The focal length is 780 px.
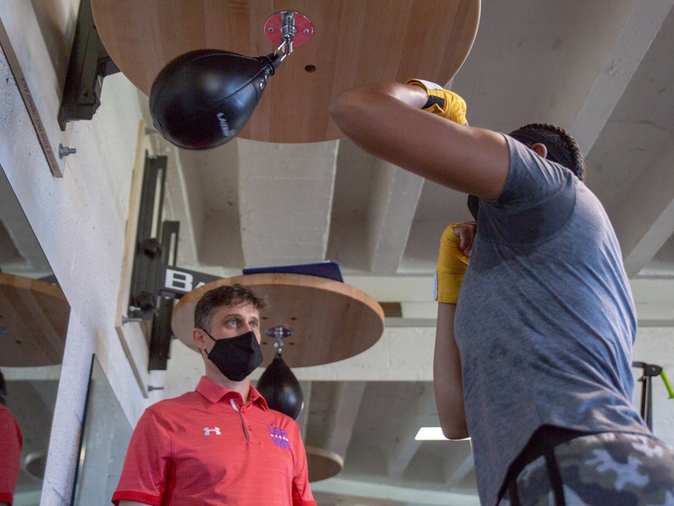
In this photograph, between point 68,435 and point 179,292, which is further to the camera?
point 179,292

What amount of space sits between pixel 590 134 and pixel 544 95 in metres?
0.32

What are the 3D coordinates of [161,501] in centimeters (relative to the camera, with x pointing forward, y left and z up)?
(179, 40, -56)

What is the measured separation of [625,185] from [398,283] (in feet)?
4.64

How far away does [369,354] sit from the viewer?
4.57m

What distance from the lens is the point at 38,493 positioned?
161 centimetres

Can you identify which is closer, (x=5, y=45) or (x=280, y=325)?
(x=5, y=45)

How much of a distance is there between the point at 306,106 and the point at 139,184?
1.67 meters

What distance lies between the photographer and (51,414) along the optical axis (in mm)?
1695

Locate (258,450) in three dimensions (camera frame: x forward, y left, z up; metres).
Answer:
(1.93, 0.19, -0.48)

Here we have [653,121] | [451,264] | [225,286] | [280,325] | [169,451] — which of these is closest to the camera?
[451,264]

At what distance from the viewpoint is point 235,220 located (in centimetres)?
482

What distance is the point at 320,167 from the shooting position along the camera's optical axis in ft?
11.8

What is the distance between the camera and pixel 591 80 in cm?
310

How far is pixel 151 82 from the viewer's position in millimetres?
1726

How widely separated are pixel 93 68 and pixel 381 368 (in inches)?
115

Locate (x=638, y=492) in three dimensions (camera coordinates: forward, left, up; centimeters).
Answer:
(76, -29, -23)

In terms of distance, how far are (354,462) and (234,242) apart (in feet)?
7.00

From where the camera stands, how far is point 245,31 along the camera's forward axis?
62.6 inches

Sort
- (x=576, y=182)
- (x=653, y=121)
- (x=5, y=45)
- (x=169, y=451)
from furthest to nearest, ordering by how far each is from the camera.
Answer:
1. (x=653, y=121)
2. (x=169, y=451)
3. (x=5, y=45)
4. (x=576, y=182)

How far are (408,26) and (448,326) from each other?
0.69 meters

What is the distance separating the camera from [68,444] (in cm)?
201

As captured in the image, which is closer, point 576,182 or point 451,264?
point 576,182
